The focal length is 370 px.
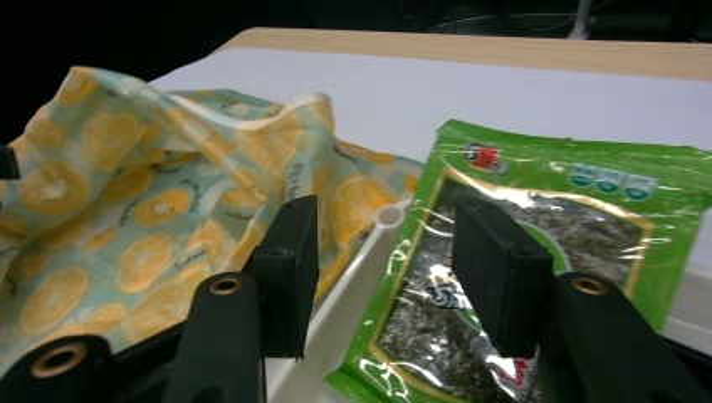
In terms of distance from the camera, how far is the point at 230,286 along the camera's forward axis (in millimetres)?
70

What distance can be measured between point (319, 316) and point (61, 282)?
225 millimetres

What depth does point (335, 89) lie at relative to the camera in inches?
14.69

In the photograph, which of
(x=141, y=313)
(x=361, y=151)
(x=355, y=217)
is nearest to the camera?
(x=141, y=313)

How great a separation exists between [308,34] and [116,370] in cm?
54.4

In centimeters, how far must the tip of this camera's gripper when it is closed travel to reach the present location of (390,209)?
8.9

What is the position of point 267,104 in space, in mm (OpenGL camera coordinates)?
(-65, 72, -273)

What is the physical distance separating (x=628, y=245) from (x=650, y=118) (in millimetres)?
176

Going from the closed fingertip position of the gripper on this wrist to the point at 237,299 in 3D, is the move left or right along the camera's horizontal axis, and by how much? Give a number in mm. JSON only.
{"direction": "left", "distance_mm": 30}

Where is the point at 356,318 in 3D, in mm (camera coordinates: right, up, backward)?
(1, -58, -181)

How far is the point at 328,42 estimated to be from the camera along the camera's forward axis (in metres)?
0.492

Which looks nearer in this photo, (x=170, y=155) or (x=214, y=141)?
(x=214, y=141)

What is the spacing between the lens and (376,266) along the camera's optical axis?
18.8 cm

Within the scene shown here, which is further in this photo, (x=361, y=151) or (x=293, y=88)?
(x=293, y=88)

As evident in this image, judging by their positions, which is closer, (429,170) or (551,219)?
(551,219)

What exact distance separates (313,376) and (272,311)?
108mm

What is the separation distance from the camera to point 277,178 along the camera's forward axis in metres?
0.196

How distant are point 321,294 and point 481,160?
0.349 feet

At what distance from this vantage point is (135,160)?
0.325 metres

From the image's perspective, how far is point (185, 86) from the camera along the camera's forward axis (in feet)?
1.529

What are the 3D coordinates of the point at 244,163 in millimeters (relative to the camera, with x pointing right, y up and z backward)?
(-56, 19, -183)

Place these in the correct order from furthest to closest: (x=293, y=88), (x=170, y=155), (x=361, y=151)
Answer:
(x=293, y=88)
(x=170, y=155)
(x=361, y=151)

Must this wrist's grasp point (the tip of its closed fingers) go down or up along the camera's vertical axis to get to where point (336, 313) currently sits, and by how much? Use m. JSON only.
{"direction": "down", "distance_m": 0.046}

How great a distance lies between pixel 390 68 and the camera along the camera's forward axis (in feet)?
1.240

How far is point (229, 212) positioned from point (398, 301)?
0.386ft

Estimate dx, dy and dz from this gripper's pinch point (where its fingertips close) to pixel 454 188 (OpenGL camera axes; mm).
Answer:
(36, 12, -52)

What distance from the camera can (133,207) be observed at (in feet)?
1.023
